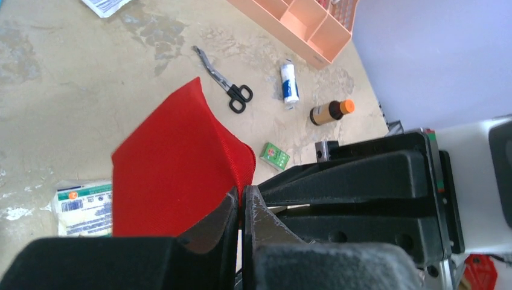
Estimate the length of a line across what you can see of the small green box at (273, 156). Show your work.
Real span ≈ 5.7 cm
Edges: (263, 149), (286, 164)
Apparent span = sqrt((286 - 263)^2 + (164 - 149)^2) = 27 px
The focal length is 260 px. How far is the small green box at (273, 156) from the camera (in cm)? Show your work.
Depth = focal length * real span / apparent span = 260 * 5.7 / 27 = 54.9 cm
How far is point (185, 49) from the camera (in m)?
0.461
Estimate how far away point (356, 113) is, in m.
0.716
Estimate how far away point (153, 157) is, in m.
0.200
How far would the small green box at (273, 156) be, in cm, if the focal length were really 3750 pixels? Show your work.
Depth = focal length * real span / apparent span = 3750 * 5.7 / 27 = 791.7 cm
